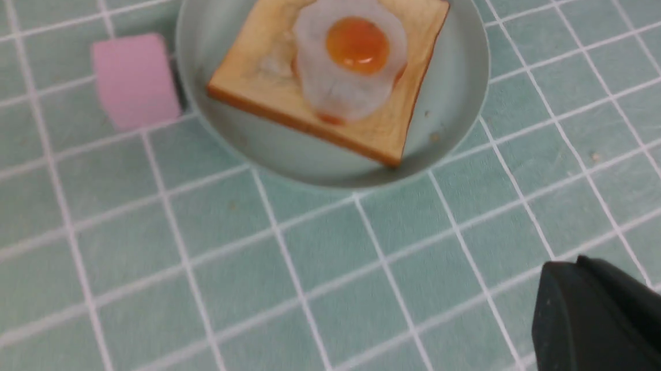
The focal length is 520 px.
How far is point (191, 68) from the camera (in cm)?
30.2
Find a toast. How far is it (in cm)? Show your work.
Location: (265, 95)
Edge pixels: (247, 18), (421, 84)
Size in pixels = √((421 − 247)² + (84 − 18)²) = 186 px
Actual size ≈ 11.1 cm
Depth = focal length × actual size / size in pixels = 520 × 11.1 / 186 = 31.0 cm
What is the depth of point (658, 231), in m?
0.327
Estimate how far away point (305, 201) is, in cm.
29.7
